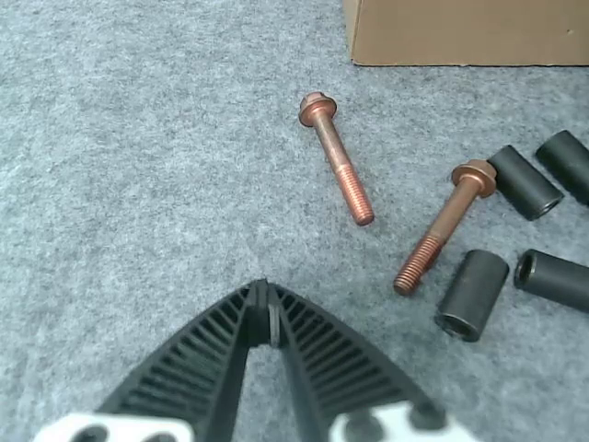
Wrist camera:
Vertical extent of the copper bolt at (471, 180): 1.7 cm.
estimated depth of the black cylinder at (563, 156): 20.0 cm.
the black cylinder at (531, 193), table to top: 1.7 cm.
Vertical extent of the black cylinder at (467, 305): 1.6 cm.
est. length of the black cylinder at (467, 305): 3.7 cm.
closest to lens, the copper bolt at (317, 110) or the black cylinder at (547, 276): The black cylinder.
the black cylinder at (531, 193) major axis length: 3.4 cm.
